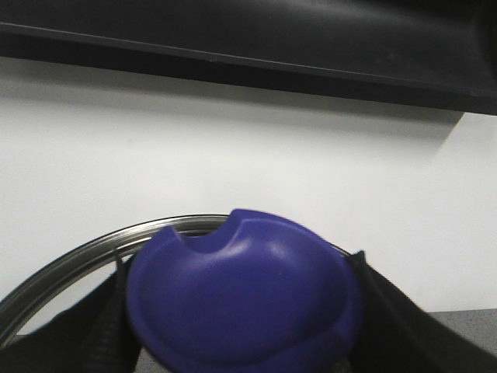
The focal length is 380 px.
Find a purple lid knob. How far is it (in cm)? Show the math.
Pixel: (256, 295)
Edge pixels: (126, 291), (359, 291)
Size in the image = 359 − 126 = 233 px
Actual size ≈ 5.8 cm
Depth = focal length × actual size / size in the image = 380 × 5.8 / 233 = 9.5 cm
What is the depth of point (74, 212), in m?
0.38
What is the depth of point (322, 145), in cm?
42.2
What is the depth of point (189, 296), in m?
0.10
